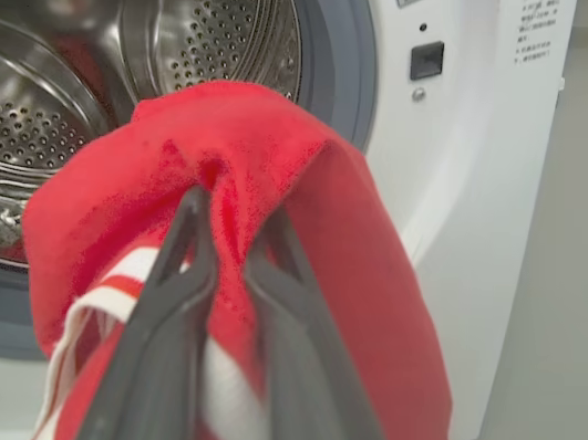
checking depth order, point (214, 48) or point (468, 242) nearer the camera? Point (468, 242).
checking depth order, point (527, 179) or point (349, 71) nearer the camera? Point (349, 71).
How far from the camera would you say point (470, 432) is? 63.8 centimetres.
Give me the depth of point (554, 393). 70.4 centimetres.
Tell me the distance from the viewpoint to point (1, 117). 63.3 centimetres.
